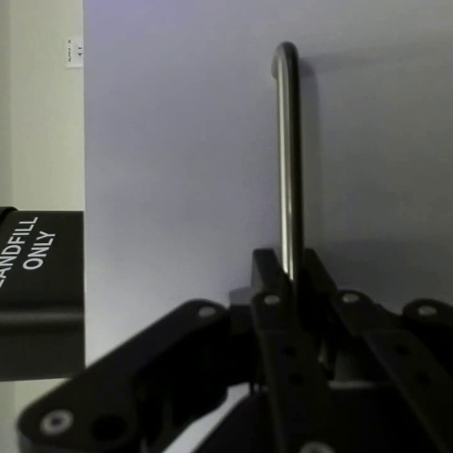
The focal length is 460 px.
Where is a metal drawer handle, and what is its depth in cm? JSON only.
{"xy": [288, 157], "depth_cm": 15.6}
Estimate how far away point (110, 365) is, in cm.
10.0
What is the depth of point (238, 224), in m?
0.167
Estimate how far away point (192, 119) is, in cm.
17.1
